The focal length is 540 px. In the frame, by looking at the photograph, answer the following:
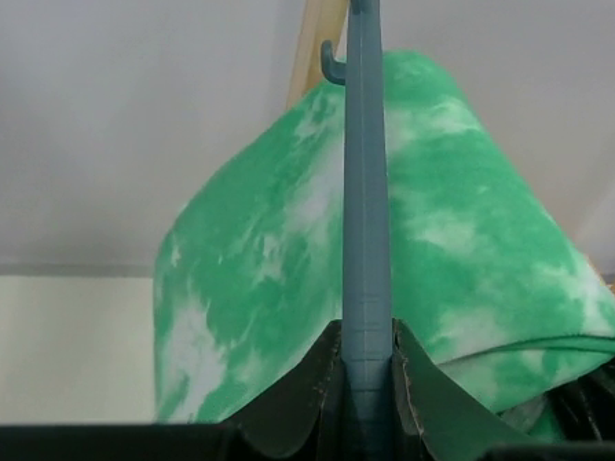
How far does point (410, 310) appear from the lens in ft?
0.52

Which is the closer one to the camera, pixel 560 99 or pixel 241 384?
pixel 241 384

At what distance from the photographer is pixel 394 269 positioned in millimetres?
170

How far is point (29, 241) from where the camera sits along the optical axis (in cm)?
67.5

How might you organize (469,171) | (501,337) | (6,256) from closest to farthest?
1. (501,337)
2. (469,171)
3. (6,256)

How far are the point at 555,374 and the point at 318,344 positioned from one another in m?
0.07

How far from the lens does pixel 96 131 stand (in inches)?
22.90

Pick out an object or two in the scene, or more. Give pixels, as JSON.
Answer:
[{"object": "hanger", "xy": [365, 182]}]

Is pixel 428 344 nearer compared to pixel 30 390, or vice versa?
pixel 428 344

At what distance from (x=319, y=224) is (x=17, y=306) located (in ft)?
1.80

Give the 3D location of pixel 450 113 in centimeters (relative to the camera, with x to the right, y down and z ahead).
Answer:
(5.9, -4.8, 21.8)

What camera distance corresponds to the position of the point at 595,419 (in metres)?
0.15

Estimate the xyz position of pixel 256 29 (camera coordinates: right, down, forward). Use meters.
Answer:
(-0.046, -0.189, 0.526)

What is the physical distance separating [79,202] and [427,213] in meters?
0.55

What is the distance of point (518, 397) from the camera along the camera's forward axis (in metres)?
0.14

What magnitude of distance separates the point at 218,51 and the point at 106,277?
1.055 feet

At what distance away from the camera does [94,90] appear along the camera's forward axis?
54.9cm

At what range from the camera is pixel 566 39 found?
0.57 meters
